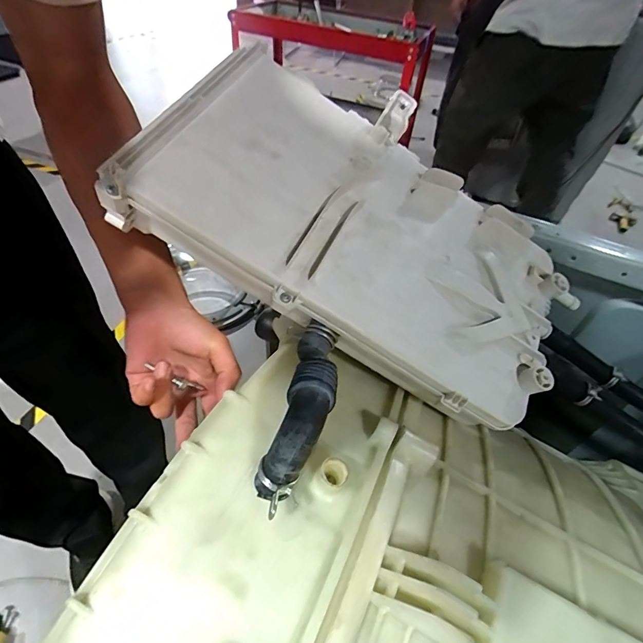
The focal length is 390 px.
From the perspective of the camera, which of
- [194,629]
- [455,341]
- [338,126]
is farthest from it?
[338,126]

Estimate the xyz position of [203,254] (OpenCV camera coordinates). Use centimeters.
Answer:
(-7.4, -4.2, 24.3)

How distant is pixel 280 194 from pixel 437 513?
0.711 ft

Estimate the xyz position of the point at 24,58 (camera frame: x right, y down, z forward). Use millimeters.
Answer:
(-230, -203, 300)

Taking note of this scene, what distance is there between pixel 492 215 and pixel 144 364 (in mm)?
315

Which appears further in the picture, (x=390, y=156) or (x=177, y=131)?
(x=390, y=156)

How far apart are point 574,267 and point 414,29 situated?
4.447 feet

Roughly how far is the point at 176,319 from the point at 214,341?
0.125 feet

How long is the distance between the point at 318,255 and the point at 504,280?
5.64 inches

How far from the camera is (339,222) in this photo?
0.850 feet

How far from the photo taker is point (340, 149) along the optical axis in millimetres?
284

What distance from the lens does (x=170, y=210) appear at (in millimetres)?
223

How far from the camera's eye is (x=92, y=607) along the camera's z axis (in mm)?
176

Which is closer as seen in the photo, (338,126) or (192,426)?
(338,126)

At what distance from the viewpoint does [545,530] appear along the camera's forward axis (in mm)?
238

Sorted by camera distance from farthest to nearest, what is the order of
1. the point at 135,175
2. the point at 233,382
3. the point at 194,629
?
the point at 233,382, the point at 135,175, the point at 194,629

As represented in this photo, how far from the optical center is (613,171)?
89.23 inches

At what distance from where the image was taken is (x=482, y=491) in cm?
24.6

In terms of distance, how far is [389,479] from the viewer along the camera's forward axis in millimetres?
226

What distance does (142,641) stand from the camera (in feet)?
0.56

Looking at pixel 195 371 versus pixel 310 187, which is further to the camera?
pixel 195 371

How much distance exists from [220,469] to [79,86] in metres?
0.31

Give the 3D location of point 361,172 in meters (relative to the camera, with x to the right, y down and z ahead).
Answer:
(0.029, -0.107, 0.279)
